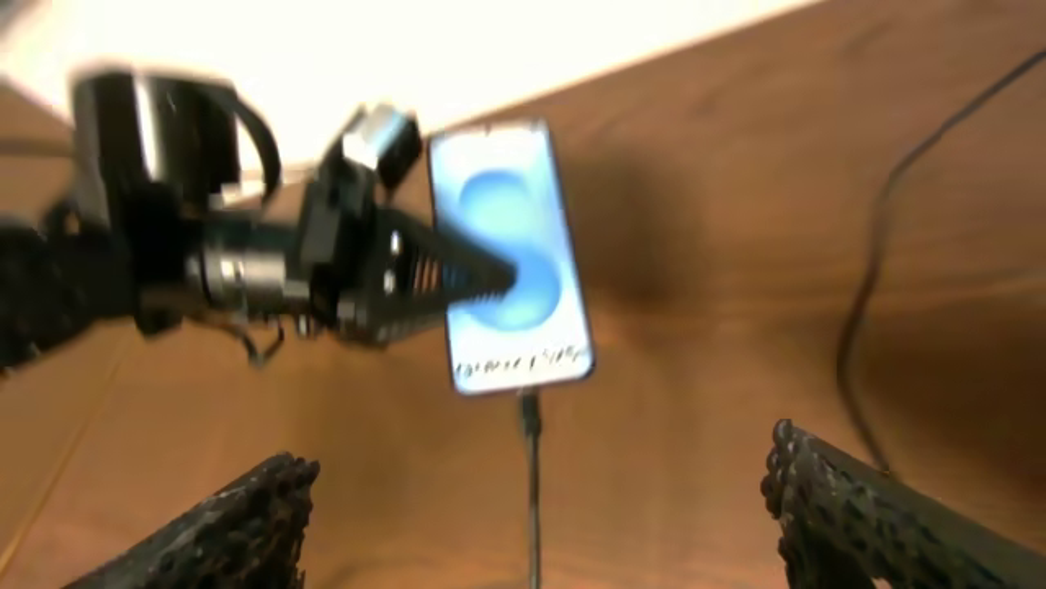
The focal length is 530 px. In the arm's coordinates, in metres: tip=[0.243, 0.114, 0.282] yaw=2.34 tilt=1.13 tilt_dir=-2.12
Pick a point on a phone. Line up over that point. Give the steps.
Phone: pixel (517, 334)
Going straight down, the gripper lands: below the picture
Error right in the picture ≈ -0.066 m
Error up in the picture ≈ 0.121 m
Picture right, in the arm's axes = (cos(yaw), sin(yaw)) = (cos(2.34), sin(2.34)) = (-0.696, 0.718)
Picture up, in the arm's axes = (-sin(yaw), cos(yaw)) = (-0.718, -0.696)
Move = error right · picture right + error up · picture up = -0.066 · (-0.696, 0.718) + 0.121 · (-0.718, -0.696) = (-0.041, -0.132) m
Goal = tip + move = (0.243, 0.114) + (-0.041, -0.132) = (0.202, -0.018) m
Length of the move = √((-0.041)² + (-0.132)²) = 0.138 m
Lined up to begin with (within 0.02 m)? 0.138 ≥ 0.02, so no
